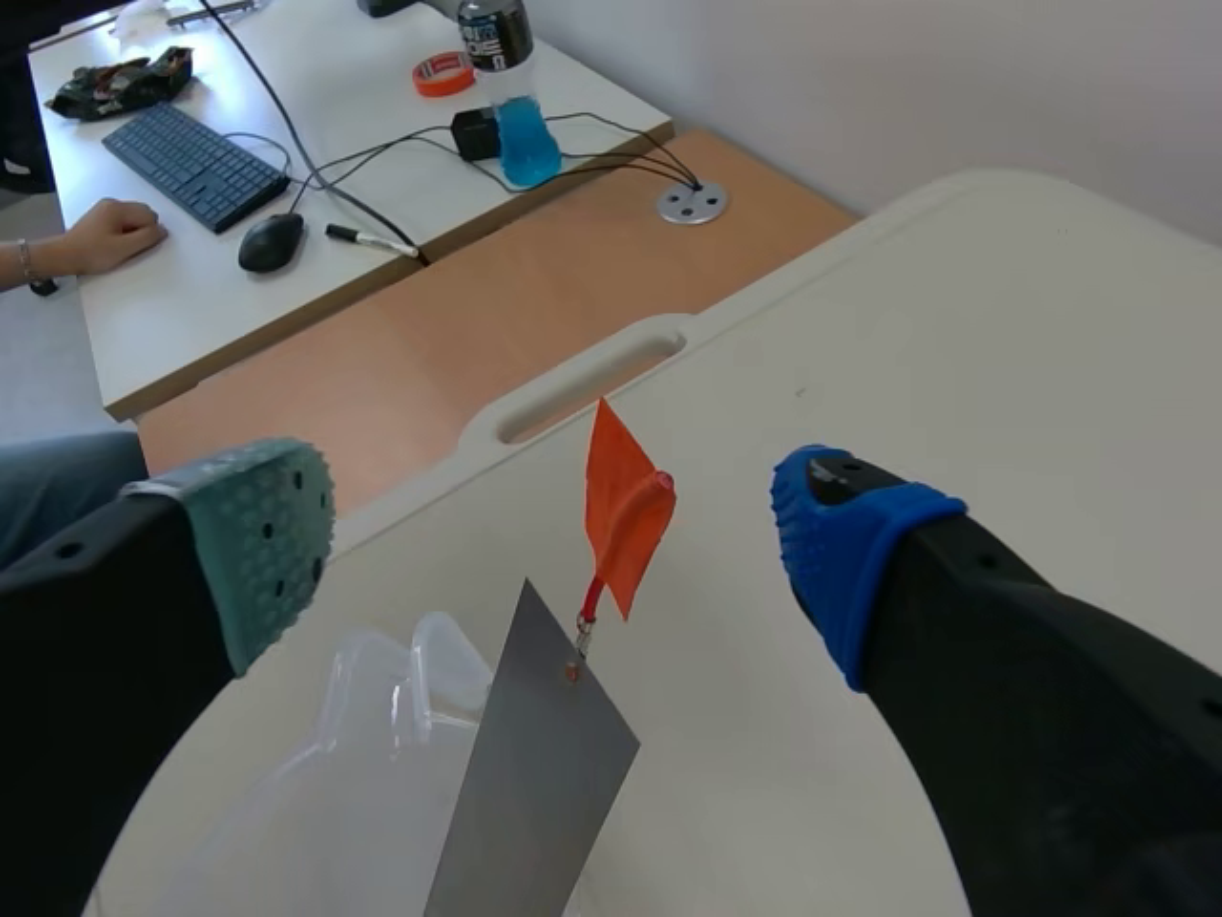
Q: Which edge should a side-to-side scan start from, right or left, if the blue solution is meant to come after the mouse?
A: Left
Q: In a top-bottom mirrored copy of this photo, which side shows the mouse, left or right?
A: Left
